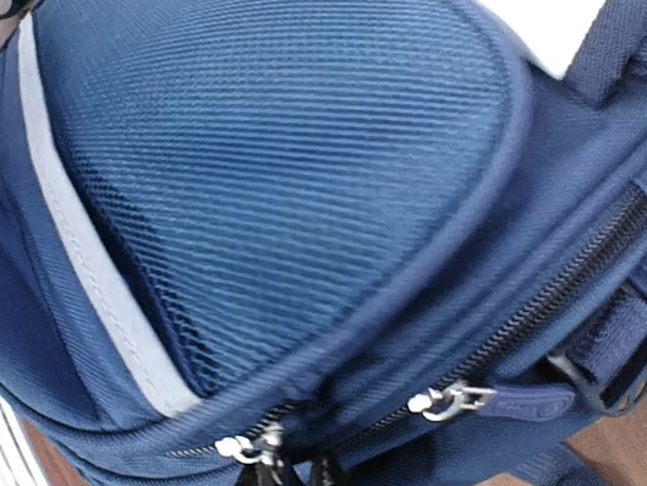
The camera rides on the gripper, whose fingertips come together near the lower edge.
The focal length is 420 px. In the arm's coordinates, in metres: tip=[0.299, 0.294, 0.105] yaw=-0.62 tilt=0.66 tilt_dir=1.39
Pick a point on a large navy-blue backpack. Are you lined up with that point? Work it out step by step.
Large navy-blue backpack: at (302, 261)
Where the gripper would land if it went straight down: (293, 468)
Error right in the image ≈ 0.010 m
Error up in the image ≈ 0.048 m
Image right, in the arm's axes = (cos(yaw), sin(yaw)) = (cos(-0.62), sin(-0.62)) = (0.814, -0.581)
Image up, in the arm's axes = (-sin(yaw), cos(yaw)) = (0.581, 0.814)
Move = error right × image right + error up × image up = 0.010 × (0.814, -0.581) + 0.048 × (0.581, 0.814) = (0.036, 0.033) m
Target = tip + move = (0.299, 0.294) + (0.036, 0.033) = (0.335, 0.327) m
Distance to move = √(0.036² + 0.033²) = 0.049 m
Lined up (within 0.02 m)? 0.049 ≥ 0.02, so no
